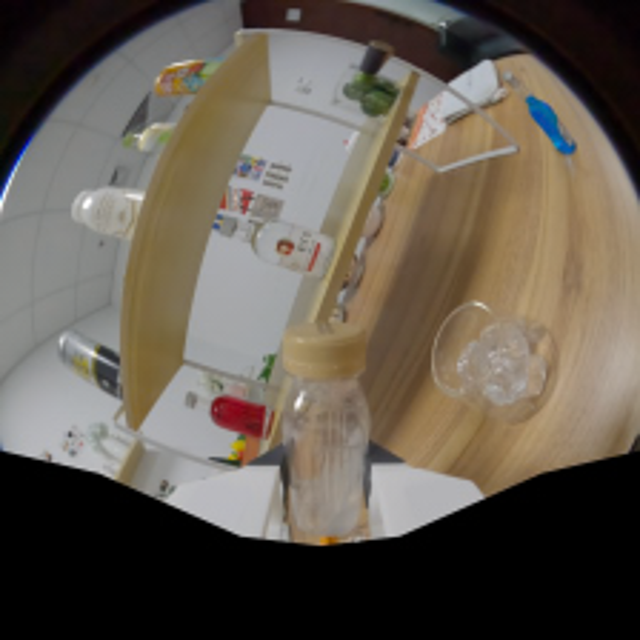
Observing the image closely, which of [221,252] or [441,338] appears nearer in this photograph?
[441,338]

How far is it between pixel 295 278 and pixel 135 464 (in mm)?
1744

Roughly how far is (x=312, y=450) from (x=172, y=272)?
25.6 centimetres

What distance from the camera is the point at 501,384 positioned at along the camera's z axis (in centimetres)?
11.8

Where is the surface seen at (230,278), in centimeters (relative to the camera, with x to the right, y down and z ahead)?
(-74.7, -35.8, 195.8)

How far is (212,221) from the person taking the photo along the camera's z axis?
33.0 centimetres

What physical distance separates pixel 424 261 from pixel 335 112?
7.005ft

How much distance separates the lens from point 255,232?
19.0cm

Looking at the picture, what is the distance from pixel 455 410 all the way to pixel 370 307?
32.1cm

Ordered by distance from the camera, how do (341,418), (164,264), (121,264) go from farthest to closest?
1. (121,264)
2. (164,264)
3. (341,418)

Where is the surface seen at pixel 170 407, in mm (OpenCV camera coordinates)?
(-856, 488, 1178)

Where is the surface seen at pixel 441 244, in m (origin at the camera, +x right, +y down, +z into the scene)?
(0.173, -0.111, 0.315)

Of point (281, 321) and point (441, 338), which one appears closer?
point (441, 338)

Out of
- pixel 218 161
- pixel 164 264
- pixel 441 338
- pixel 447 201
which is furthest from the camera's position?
pixel 447 201

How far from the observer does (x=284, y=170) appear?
1.734 metres

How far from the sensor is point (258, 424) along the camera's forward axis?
0.243 m

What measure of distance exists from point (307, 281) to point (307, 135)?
6.597 feet

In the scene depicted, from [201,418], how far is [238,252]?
1300 mm

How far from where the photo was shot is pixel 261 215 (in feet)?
6.019

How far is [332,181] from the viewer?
71.26 inches

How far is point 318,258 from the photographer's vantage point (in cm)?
19.6

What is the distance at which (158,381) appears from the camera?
0.283 metres

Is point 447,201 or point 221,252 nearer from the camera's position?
point 447,201
